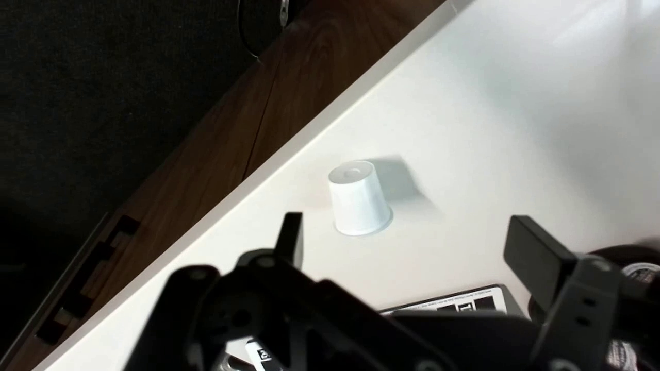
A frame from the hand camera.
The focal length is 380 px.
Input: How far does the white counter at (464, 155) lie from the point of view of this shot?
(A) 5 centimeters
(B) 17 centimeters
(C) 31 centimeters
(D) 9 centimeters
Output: C
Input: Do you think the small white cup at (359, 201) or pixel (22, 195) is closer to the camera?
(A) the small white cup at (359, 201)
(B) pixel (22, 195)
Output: A
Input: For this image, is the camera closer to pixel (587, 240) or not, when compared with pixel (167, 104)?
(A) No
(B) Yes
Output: B
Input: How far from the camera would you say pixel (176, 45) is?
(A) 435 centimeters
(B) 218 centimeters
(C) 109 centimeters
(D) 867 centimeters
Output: C
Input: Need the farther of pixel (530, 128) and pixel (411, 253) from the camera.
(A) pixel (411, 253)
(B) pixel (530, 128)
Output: A
